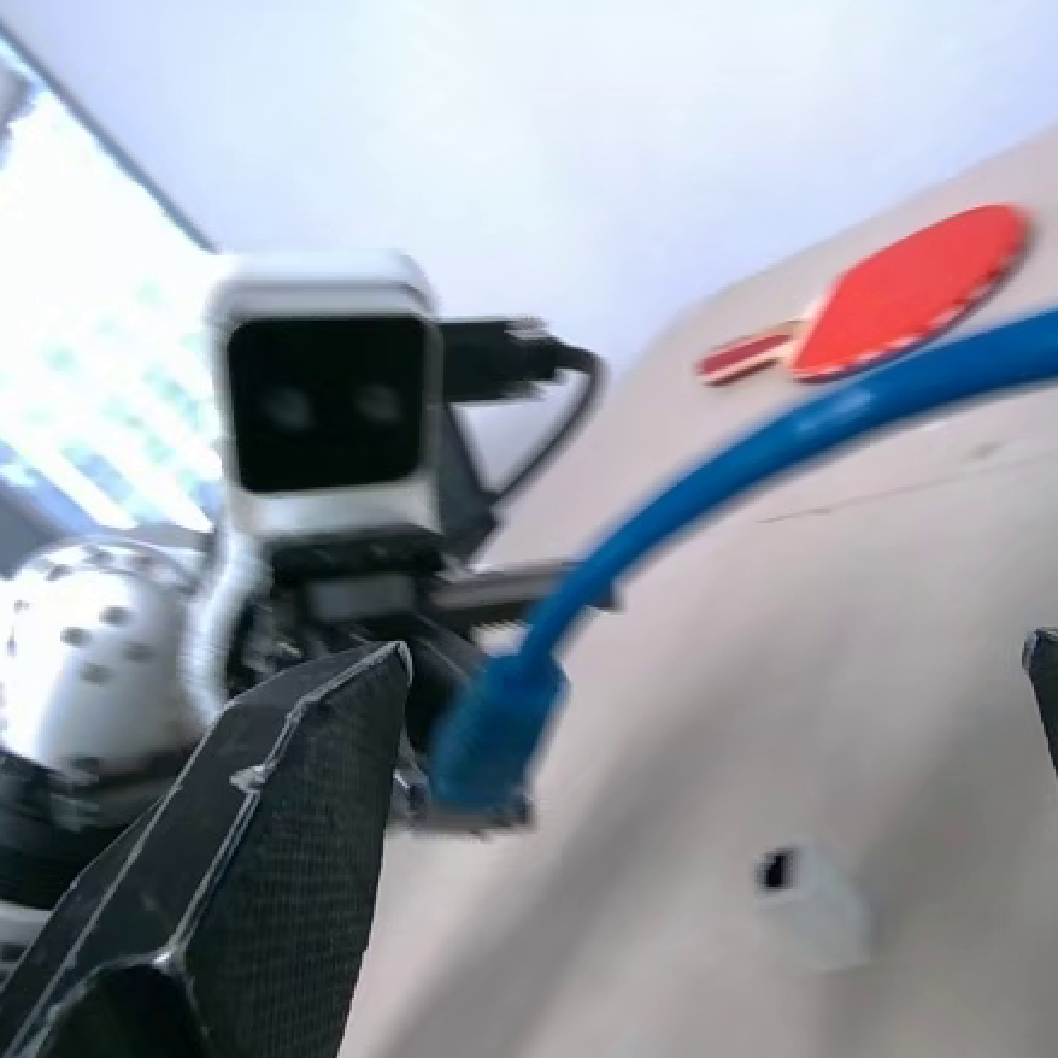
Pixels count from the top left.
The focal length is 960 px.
The estimated width of the small white plastic coupler is 0.02 m.
The physical length of the small white plastic coupler comes to roughly 0.04 m.
In camera coordinates, the small white plastic coupler has a depth of 0.24 m.
